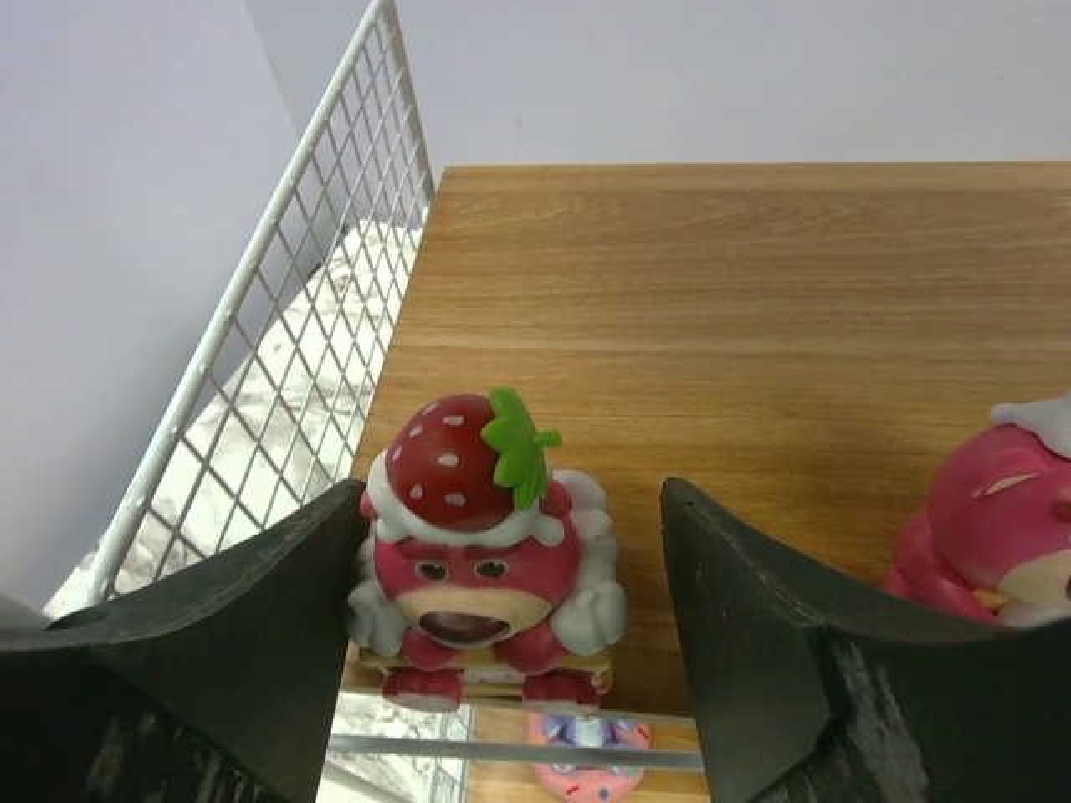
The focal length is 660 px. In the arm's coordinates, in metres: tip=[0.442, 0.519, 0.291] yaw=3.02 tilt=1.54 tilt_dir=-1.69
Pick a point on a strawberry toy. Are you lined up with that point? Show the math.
Strawberry toy: pixel (489, 552)
Where the gripper would land if lowered vertically: (568, 721)
Error right in the picture ≈ 0.000 m
Error up in the picture ≈ -0.028 m (as if seen from straight overhead; perspective puts the point's pixel above the landing spot)
Picture right, in the arm's axes = (cos(yaw), sin(yaw)) = (cos(3.02), sin(3.02)) = (-0.993, 0.121)
Picture up, in the arm's axes = (-sin(yaw), cos(yaw)) = (-0.121, -0.993)
Move = error right × picture right + error up × picture up = 0.000 × (-0.993, 0.121) + (-0.028) × (-0.121, -0.993) = (0.003, 0.028) m
New position = tip + move = (0.442, 0.519) + (0.003, 0.028) = (0.445, 0.547) m
Distance to move = √(0.003² + 0.028²) = 0.028 m
Lined up (within 0.02 m)? 0.028 ≥ 0.02, so no
